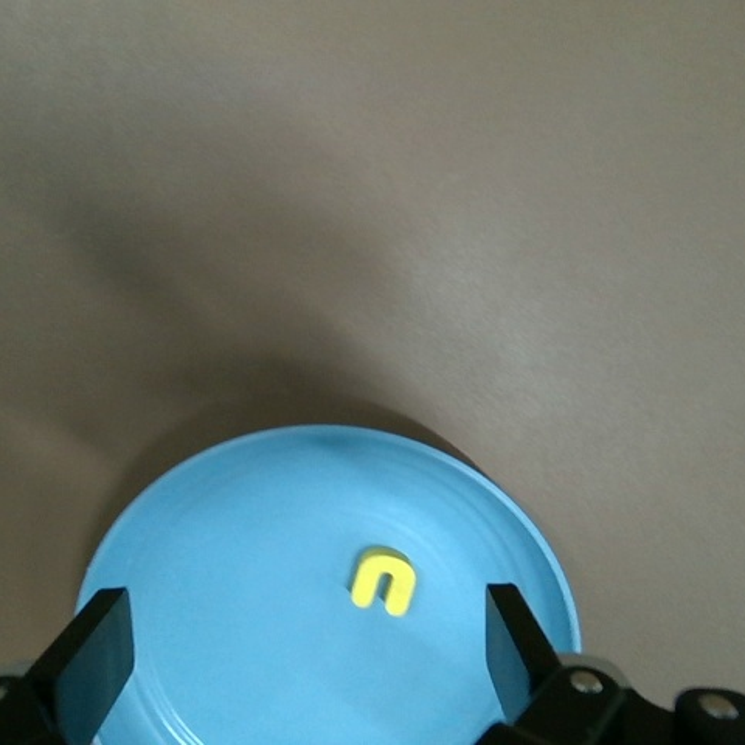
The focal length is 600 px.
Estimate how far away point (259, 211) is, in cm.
22.7
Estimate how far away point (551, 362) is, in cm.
23.6
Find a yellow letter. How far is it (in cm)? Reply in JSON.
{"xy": [402, 584], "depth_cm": 23.9}
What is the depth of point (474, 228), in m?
0.227
